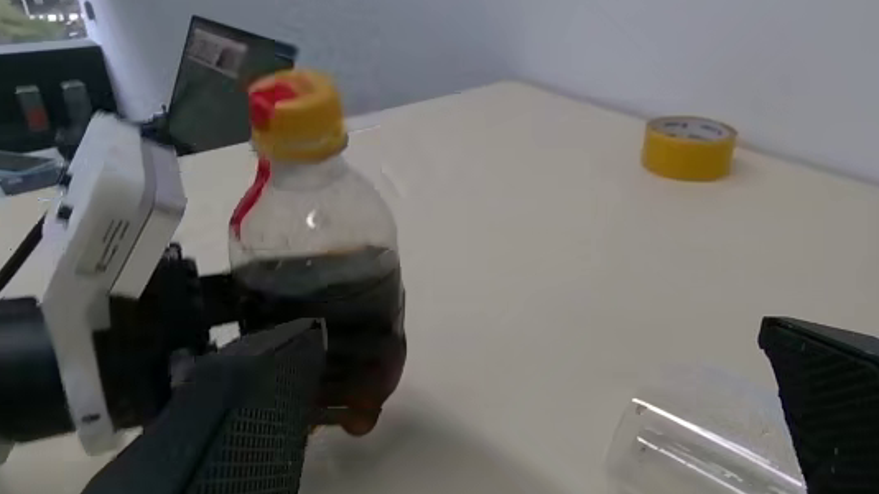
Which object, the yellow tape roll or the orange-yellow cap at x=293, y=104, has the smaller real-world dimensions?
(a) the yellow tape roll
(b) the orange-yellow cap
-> (b) the orange-yellow cap
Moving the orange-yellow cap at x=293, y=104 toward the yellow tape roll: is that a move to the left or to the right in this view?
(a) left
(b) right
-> (b) right
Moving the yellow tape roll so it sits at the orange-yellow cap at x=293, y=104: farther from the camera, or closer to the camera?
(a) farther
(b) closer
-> (b) closer
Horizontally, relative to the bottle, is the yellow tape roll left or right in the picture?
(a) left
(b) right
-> (b) right
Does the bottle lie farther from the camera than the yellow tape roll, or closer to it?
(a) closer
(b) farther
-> (a) closer
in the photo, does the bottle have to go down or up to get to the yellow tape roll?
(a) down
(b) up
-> (b) up
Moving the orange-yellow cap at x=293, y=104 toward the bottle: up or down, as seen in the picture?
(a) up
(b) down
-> (b) down
